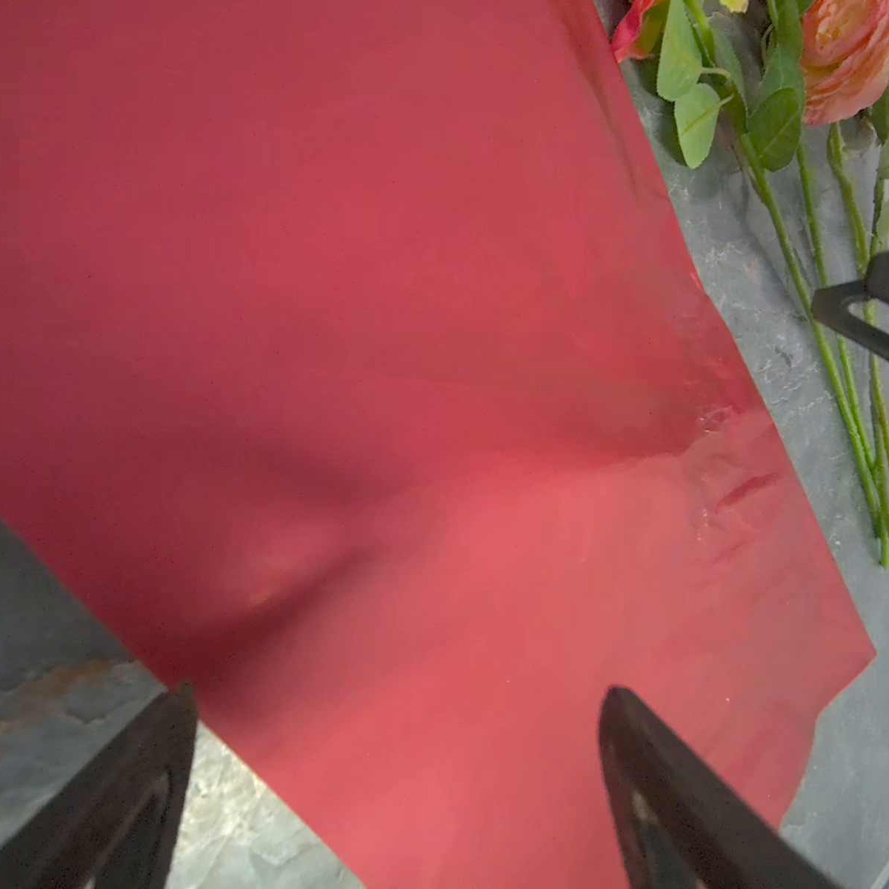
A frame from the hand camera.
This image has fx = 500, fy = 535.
**Suppose two grippers wait at opposite side edges of the image. Which one, right or left, has the shorter reach to the dark red wrapping paper located at (258, 275)?**
left

**If this photo were flipped vertically, which side would the dark red wrapping paper located at (258, 275) be on, left or right?**
left

